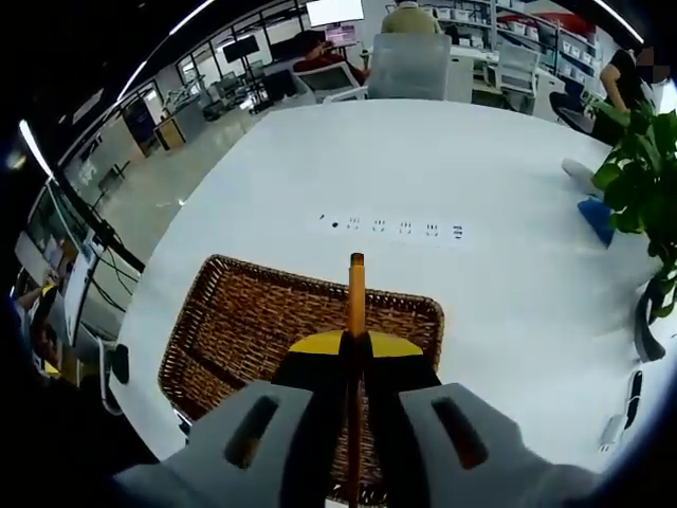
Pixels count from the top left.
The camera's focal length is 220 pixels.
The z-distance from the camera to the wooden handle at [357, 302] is 12 cm.
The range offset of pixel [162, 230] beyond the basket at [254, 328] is 166 cm.
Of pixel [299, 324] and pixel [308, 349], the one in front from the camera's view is pixel [308, 349].
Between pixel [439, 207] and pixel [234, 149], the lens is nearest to pixel [439, 207].
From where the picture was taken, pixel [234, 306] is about 30 cm away.
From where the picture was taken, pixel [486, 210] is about 34 cm away.
